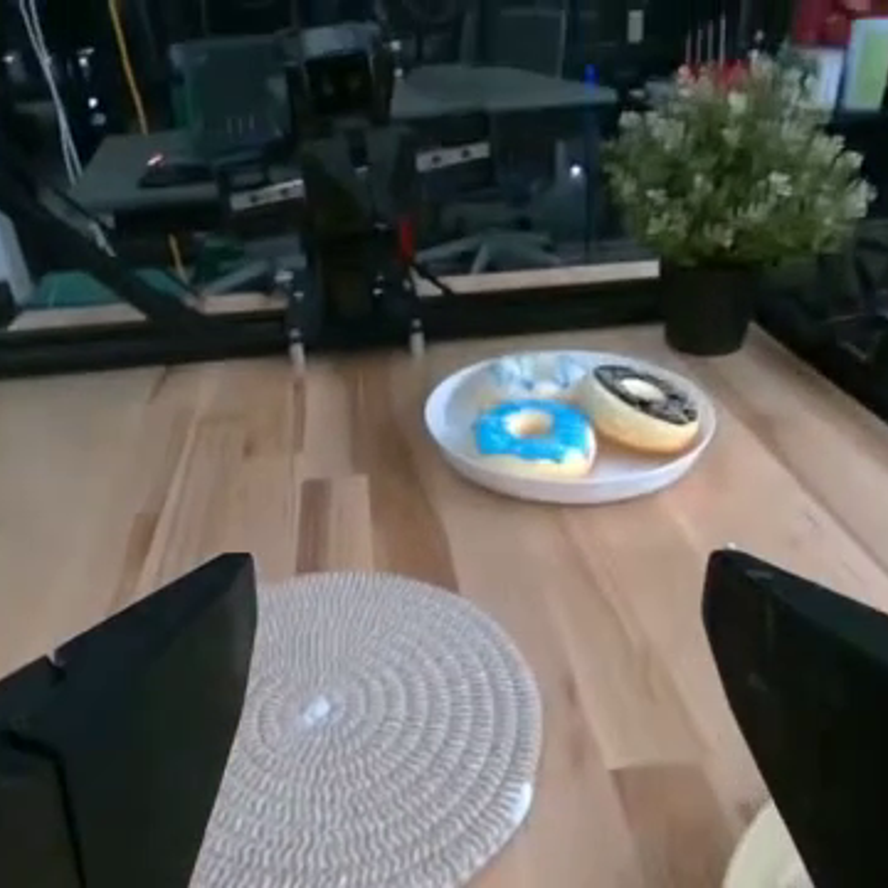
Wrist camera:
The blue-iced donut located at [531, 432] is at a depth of 0.508 m.
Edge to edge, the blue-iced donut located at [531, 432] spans 0.073 m.
